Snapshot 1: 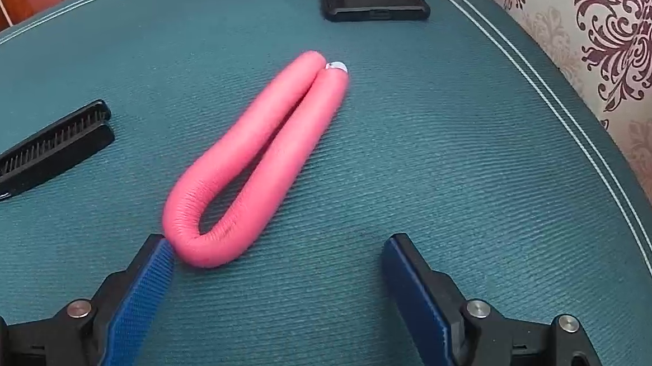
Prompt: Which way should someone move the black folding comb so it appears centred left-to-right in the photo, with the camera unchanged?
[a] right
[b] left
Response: [a]

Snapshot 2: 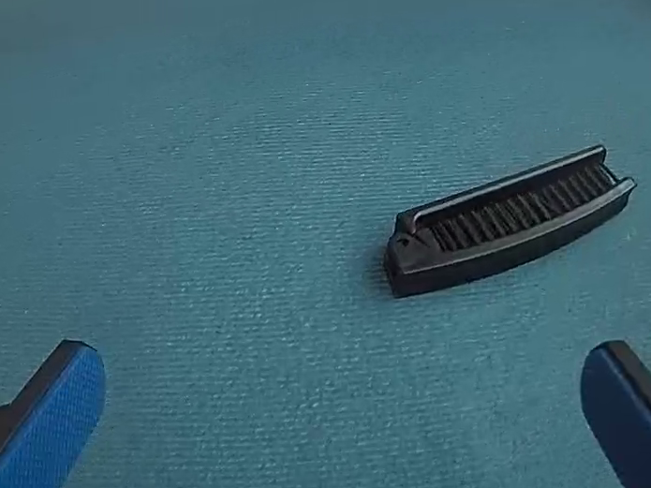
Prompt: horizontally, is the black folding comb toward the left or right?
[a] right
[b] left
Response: [a]

